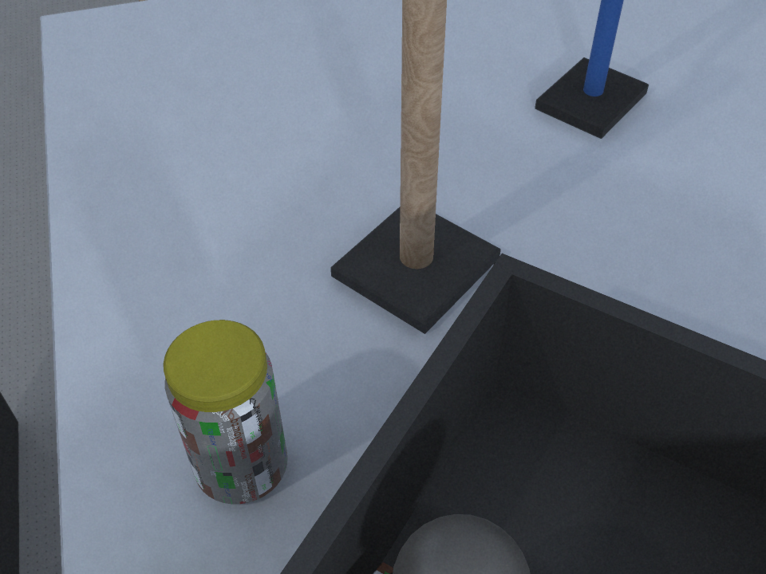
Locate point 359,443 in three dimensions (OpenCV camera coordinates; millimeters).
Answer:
(-17, 111, 622)

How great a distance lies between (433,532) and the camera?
438 mm

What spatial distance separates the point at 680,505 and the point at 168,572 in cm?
33.9

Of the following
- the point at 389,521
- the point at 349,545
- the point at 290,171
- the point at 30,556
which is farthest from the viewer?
the point at 30,556

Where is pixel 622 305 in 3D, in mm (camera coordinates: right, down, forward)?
(150, 12, 548)

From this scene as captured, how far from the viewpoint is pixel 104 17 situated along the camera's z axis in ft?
3.236

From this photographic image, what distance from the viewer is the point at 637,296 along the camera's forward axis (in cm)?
71.1

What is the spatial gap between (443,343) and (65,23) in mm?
679

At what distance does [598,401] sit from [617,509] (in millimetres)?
73

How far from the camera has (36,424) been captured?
1518 millimetres

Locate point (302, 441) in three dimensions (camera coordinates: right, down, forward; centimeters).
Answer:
(-5.7, 11.0, 62.4)

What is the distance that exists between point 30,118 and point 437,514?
1.814 m

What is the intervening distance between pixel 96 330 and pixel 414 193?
0.897 ft

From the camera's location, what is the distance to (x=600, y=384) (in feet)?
1.950

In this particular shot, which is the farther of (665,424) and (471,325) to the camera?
(665,424)

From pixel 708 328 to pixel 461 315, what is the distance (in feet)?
0.827

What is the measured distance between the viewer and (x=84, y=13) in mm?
991

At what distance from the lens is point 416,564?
428 mm

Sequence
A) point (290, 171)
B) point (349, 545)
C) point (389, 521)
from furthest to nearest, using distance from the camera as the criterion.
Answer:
point (290, 171) > point (389, 521) > point (349, 545)

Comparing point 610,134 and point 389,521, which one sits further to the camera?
point 610,134

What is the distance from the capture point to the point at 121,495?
597 millimetres

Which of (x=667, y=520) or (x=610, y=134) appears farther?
(x=610, y=134)

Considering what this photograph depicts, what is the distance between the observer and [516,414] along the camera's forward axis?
634mm
